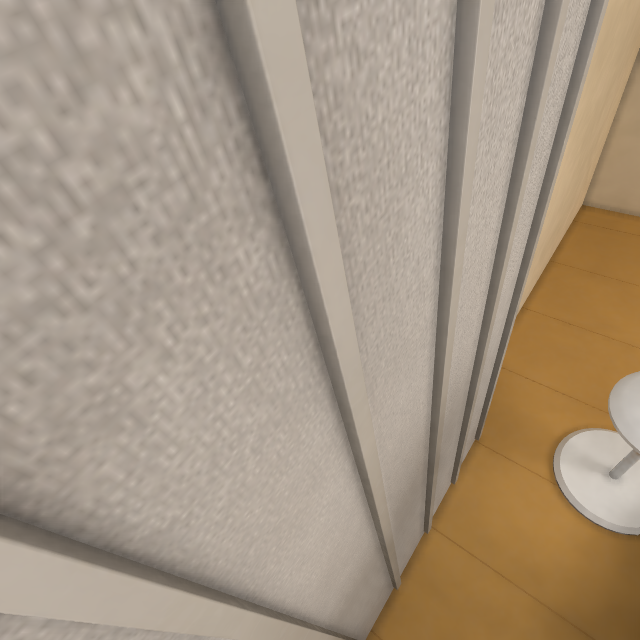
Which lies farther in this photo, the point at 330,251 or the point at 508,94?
the point at 508,94

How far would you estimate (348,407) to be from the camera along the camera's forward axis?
1.413ft

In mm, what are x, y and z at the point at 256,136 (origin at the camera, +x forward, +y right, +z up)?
(218, -35, 100)

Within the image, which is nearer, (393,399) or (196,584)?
(196,584)

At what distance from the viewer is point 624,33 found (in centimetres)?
160.9

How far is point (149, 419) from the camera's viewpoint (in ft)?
0.77

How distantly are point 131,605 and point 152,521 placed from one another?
4.9 centimetres

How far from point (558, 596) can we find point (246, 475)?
172.9 centimetres

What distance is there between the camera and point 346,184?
30.0 cm

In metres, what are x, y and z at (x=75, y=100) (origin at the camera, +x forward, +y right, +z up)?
(0.147, -0.090, 0.081)

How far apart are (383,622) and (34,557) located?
1744 millimetres

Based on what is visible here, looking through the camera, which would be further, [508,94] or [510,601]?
[510,601]

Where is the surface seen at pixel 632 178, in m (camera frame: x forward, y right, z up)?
(2.524, 1.974, 0.894)

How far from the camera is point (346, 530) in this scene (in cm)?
68.2

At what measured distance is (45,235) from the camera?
15.6 centimetres

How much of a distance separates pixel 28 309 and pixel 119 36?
4.38 inches

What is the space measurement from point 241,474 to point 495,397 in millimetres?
1954

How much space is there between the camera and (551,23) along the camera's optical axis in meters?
0.48

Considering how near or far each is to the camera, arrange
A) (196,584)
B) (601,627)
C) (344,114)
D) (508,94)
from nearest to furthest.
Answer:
(344,114) → (196,584) → (508,94) → (601,627)

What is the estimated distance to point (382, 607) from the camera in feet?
5.05

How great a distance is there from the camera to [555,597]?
1484 mm

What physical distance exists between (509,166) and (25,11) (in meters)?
0.64

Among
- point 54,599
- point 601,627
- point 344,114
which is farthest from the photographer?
point 601,627
